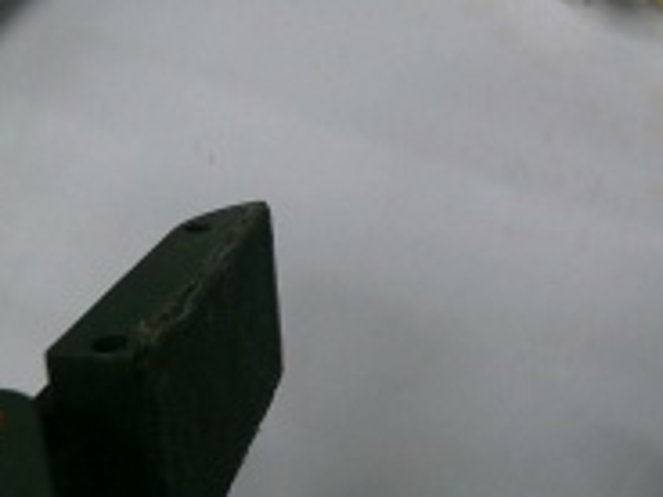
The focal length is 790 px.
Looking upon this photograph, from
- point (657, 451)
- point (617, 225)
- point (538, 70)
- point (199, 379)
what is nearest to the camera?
point (199, 379)

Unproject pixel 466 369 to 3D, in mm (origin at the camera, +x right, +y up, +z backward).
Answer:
(22, -20, -127)

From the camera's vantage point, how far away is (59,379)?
0.230 ft

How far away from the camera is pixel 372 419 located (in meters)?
0.124

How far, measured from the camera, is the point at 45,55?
173 millimetres

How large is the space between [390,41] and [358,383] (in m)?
0.079

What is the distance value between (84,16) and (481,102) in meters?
0.088

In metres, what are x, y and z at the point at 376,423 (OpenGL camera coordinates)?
(0.007, -0.027, -0.124)

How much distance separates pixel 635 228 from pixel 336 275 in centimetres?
5.6

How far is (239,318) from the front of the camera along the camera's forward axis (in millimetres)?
87

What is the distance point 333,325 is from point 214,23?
0.079 metres

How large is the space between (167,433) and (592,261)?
89 mm

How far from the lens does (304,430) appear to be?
12.4 cm

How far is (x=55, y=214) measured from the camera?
15.1 cm

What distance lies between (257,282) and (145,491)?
28 millimetres

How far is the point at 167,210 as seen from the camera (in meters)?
0.149

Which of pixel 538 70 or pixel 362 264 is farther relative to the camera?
pixel 538 70

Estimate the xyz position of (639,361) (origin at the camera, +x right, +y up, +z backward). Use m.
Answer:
(0.051, -0.019, -0.124)

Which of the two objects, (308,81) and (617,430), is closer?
(617,430)

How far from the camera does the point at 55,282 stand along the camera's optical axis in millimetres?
143

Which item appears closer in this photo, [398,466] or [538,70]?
[398,466]

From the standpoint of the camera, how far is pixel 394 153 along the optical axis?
152 mm

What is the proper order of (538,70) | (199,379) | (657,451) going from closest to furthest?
(199,379) < (657,451) < (538,70)
